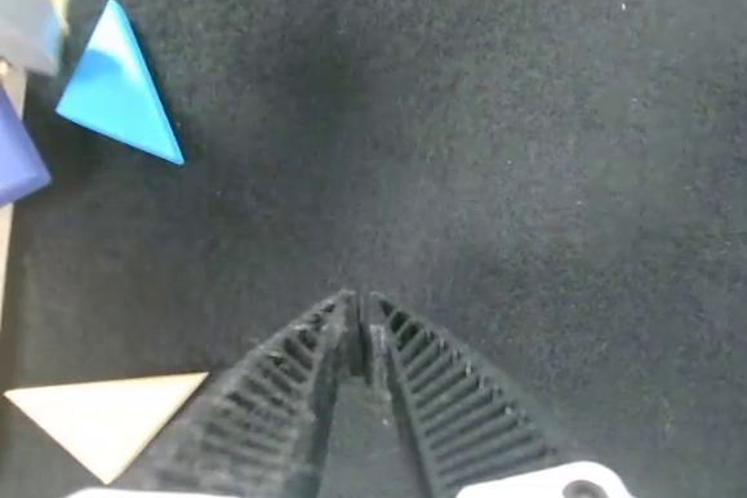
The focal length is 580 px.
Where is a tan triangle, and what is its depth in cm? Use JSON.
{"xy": [102, 417], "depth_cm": 15.1}
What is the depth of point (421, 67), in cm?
16.7
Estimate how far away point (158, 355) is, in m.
0.15
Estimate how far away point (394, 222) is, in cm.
16.2
